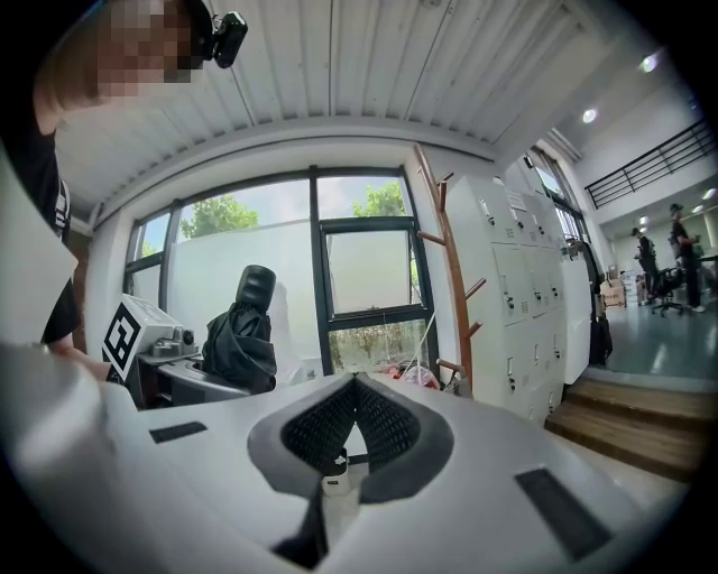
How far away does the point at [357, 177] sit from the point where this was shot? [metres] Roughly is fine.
1.55 m, roughly.

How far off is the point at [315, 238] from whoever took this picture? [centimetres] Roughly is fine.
Approximately 133 cm.

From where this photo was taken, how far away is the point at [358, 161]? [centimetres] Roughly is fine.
It's about 145 cm away.

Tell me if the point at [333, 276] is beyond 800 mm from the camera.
Yes

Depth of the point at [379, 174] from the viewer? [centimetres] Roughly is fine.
I'd estimate 155 cm.

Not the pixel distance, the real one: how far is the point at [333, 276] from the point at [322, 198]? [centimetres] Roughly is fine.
I'd say 75 cm.

